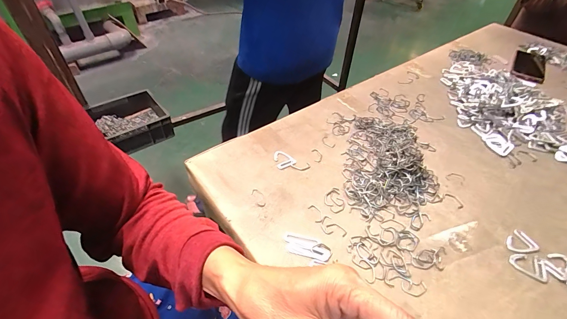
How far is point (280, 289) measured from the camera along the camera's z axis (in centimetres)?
17.5

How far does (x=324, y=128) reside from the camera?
605mm

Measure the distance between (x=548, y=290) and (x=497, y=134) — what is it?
1.145 ft

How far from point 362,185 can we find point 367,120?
0.641ft

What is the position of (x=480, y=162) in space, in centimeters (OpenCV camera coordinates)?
(38.9, 0.6, 57.0)

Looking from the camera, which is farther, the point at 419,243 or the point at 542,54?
the point at 542,54

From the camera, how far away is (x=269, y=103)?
112.8cm

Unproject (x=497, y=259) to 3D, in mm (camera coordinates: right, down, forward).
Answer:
(307, 143, 412)

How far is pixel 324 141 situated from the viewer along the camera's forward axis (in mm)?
579

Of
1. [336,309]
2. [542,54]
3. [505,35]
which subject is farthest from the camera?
[505,35]

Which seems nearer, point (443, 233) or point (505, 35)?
point (443, 233)

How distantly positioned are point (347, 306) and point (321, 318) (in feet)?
0.059

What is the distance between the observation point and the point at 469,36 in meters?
1.086

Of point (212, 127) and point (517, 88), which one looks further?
point (212, 127)

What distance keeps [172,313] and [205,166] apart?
0.761 feet

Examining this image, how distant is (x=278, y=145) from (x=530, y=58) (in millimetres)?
928

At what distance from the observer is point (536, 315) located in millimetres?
361

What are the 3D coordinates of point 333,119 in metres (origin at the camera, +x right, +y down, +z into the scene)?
(0.110, -0.088, 0.629)

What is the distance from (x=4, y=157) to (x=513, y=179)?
69.8 cm

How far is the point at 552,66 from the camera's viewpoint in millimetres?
909

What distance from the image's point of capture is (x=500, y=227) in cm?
45.3

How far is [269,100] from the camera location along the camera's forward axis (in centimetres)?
112.4

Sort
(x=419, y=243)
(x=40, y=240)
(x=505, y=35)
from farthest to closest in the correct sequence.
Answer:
(x=505, y=35) > (x=419, y=243) > (x=40, y=240)
